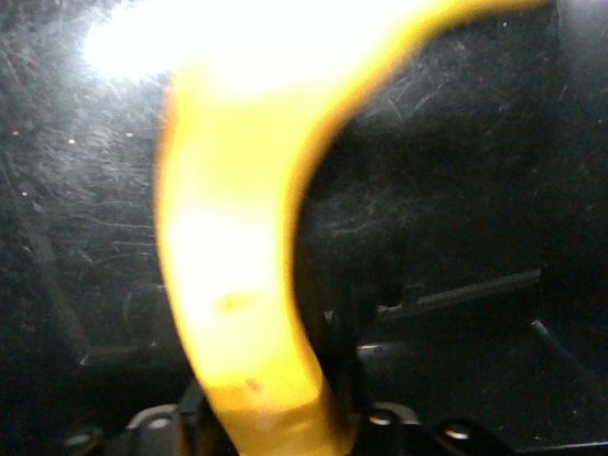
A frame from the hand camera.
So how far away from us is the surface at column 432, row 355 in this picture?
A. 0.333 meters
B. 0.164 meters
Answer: B.
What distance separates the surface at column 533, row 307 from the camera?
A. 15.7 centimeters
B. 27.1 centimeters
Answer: A.
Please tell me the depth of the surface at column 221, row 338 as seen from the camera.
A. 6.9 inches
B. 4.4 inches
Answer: B.
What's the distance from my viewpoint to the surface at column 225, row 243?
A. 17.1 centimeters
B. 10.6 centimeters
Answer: B.
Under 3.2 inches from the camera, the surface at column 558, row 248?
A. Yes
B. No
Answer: B.
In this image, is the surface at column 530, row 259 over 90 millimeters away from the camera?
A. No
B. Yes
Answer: B.
